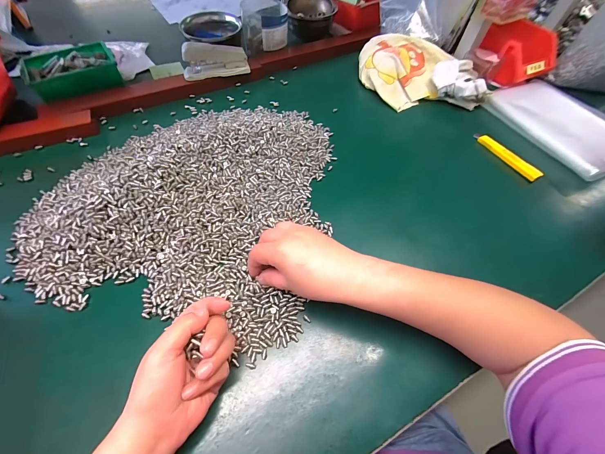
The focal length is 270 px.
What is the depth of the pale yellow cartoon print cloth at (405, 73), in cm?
56.0
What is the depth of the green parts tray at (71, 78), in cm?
50.6
